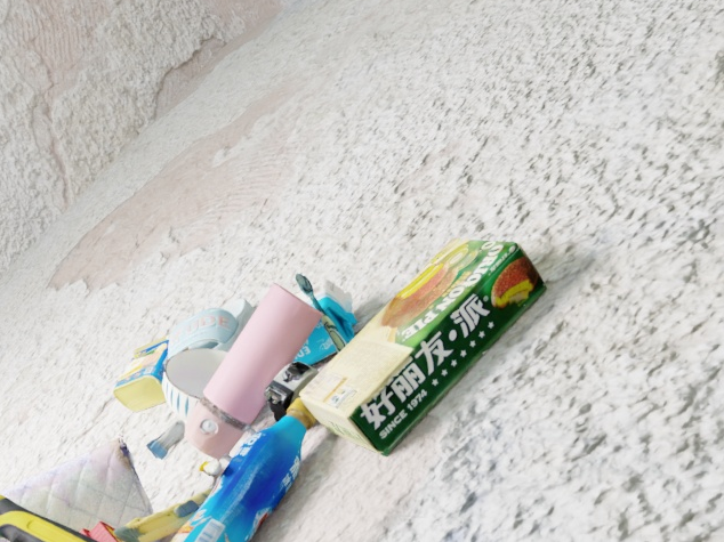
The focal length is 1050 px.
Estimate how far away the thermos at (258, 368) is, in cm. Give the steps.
Edges: (299, 297), (200, 452)
Real size parallel to the image plane ≈ 20.2 cm
Size in pixels = √((299 - 200)² + (452 - 297)²) = 184 px
Depth = focal length × real size / size in pixels = 1050 × 20.2 / 184 = 115.3 cm
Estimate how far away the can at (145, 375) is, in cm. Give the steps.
Edges: (142, 346), (142, 411)
Real size parallel to the image plane ≈ 9.3 cm
Size in pixels = 411 - 346 = 65 px
Depth = focal length × real size / size in pixels = 1050 × 9.3 / 65 = 150.2 cm
